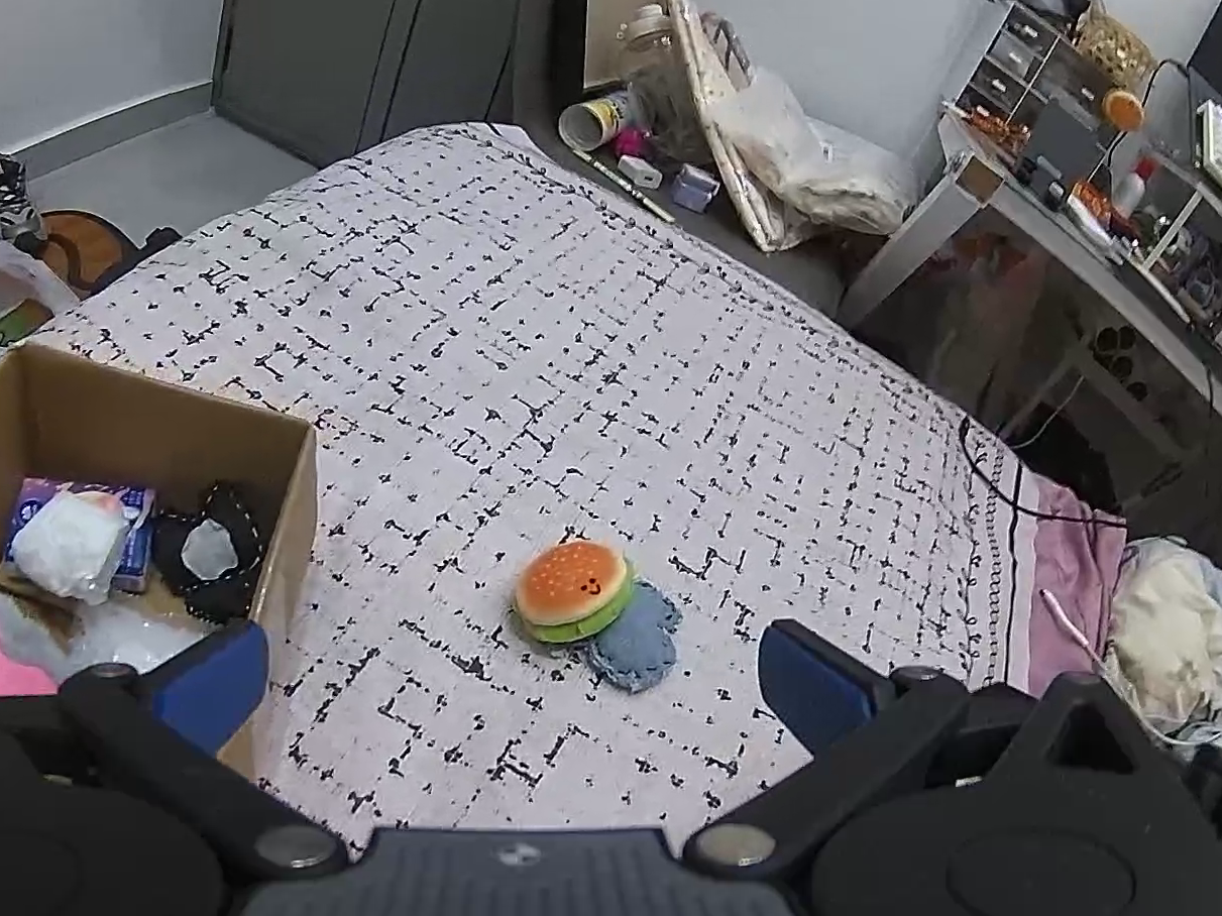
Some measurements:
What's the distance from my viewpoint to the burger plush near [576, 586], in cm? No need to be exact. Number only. 36
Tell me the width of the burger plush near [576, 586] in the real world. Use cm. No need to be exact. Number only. 6
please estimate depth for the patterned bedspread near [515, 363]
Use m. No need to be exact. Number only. 0.51
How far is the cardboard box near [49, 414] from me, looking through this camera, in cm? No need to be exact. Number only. 31
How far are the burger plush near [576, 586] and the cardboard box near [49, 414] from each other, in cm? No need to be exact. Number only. 27
